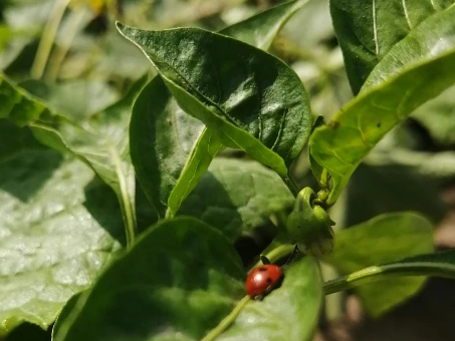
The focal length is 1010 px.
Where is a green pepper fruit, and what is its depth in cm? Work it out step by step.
Location: (310, 225)
Endpoints: (301, 190), (319, 256)
Span in the image = √((319 − 301)² + (256 − 190)²) = 68 px
Physical span ≈ 1.4 cm
Distance from the camera = focal length × physical span / span in the image = 1010 × 1.4 / 68 = 20.8 cm
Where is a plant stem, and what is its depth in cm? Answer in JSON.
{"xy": [50, 33], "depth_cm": 44.0}
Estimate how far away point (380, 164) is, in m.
0.409
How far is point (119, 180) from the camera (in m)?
0.244
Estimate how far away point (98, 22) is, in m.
0.474
